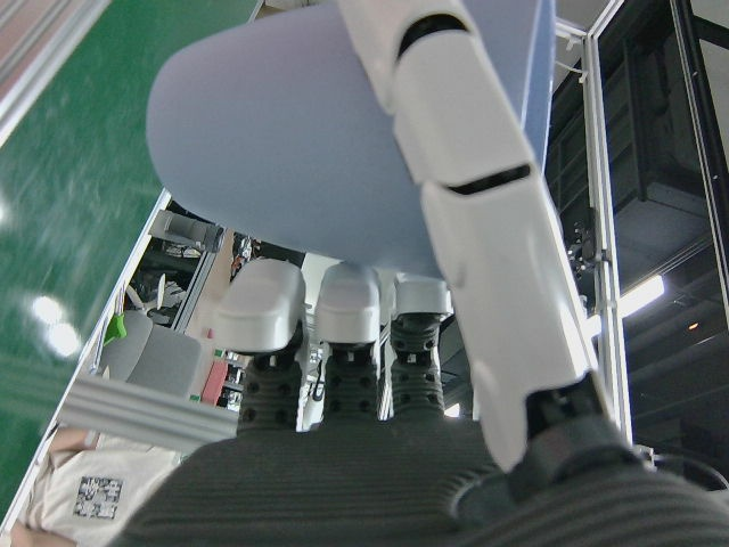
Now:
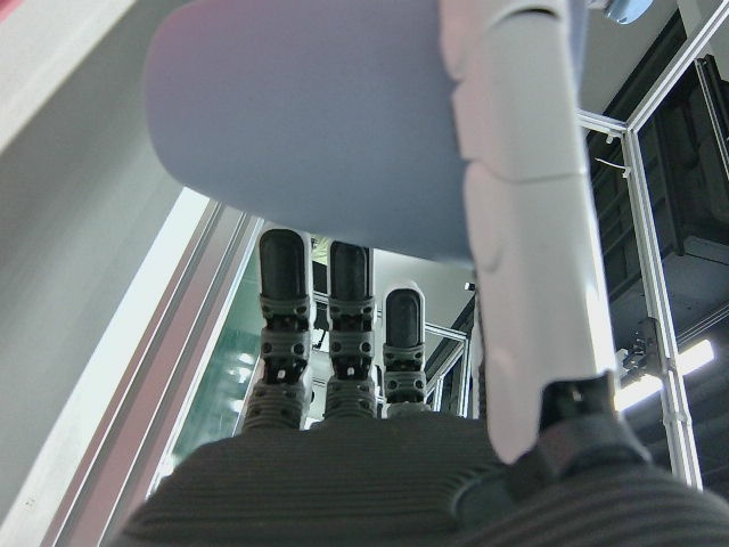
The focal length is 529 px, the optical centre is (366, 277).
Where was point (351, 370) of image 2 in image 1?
moved
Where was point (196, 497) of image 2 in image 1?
on the gripper
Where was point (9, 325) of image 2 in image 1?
out of view
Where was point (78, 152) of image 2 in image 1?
out of view
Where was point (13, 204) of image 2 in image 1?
out of view
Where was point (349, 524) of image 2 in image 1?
on the gripper
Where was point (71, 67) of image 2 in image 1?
out of view
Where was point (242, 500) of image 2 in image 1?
on the gripper
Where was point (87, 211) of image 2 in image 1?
out of view
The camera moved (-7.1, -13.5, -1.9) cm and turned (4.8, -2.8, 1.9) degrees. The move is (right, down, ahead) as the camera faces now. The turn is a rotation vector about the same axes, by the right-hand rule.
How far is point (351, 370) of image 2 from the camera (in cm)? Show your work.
Match in image 1: it moved, so can't triangulate
Estimated depth ≈ 19.6 cm
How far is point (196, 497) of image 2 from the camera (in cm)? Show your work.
Match in image 1: it moves with the camera, so can't triangulate
Estimated depth ≈ 8.6 cm
